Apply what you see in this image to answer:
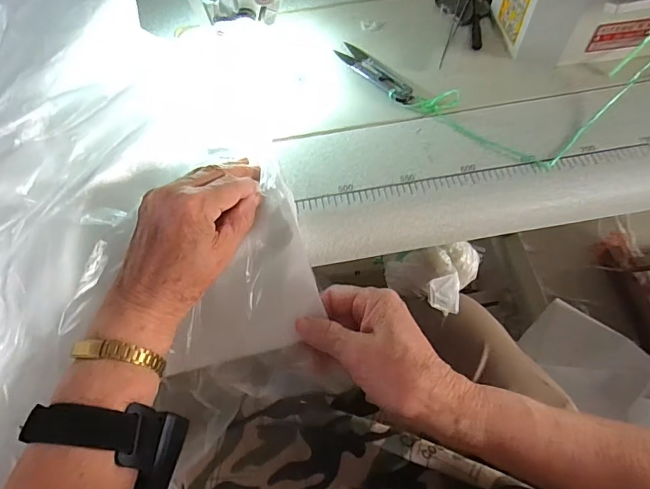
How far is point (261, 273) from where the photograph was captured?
0.331m

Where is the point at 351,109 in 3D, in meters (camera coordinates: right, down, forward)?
(0.023, -0.121, 0.396)

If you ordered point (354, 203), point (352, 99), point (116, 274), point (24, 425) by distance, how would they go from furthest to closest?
point (352, 99) → point (354, 203) → point (116, 274) → point (24, 425)

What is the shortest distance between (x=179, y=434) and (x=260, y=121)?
259 millimetres

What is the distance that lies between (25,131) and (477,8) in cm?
41.7

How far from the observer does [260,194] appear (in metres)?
0.336

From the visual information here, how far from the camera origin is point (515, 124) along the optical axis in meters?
0.373

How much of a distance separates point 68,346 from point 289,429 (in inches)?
9.72

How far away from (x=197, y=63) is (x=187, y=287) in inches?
8.79

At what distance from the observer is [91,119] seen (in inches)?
13.14

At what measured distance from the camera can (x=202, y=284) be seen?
302 mm

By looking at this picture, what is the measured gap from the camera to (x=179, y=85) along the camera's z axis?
381mm

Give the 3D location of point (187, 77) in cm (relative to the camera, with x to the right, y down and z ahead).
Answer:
(-12.1, -14.7, 39.0)

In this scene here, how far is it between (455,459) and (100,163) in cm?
36.5

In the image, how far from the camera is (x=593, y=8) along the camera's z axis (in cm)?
35.8

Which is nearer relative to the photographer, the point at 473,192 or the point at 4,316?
the point at 4,316

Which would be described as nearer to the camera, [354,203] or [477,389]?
[477,389]

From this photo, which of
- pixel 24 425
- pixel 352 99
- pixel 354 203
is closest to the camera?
pixel 24 425

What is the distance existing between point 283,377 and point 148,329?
0.341 ft

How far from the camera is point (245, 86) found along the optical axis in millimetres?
403

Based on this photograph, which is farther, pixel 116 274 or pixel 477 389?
pixel 116 274

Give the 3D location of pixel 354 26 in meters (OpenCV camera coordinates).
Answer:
(0.030, -0.221, 0.447)

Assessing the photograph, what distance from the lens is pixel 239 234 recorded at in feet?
1.054
